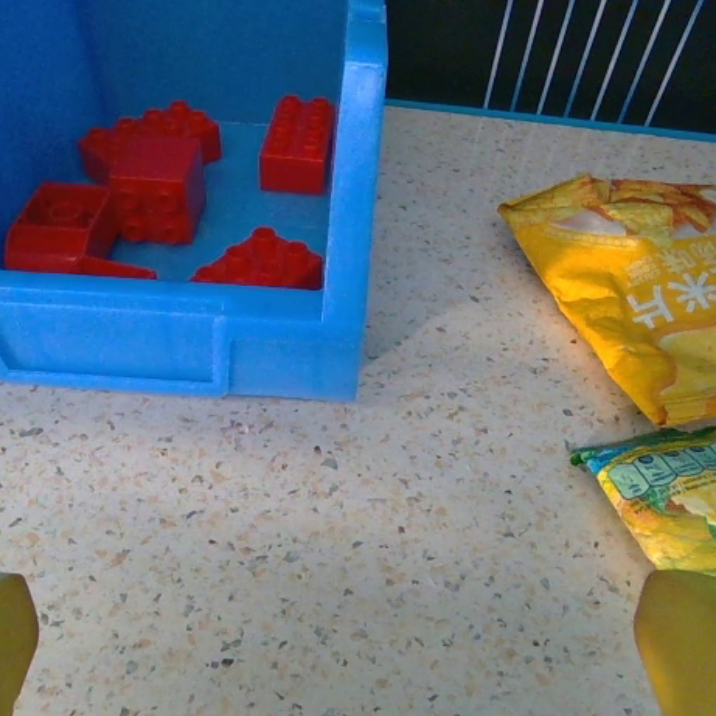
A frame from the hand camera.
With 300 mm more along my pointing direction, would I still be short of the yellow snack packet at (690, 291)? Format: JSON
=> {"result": false}
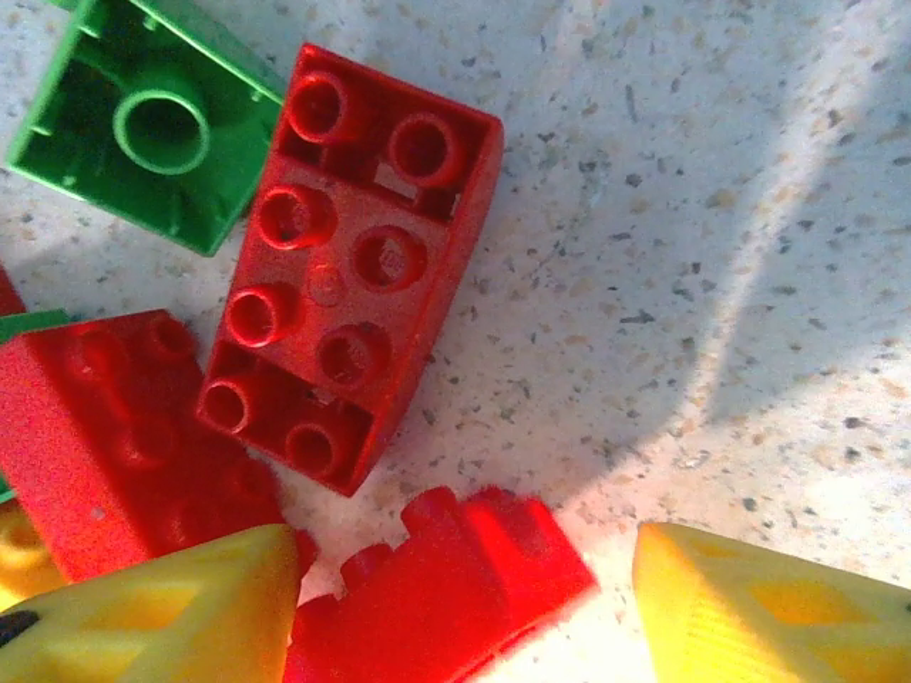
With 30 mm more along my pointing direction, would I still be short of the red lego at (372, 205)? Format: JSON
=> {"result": false}
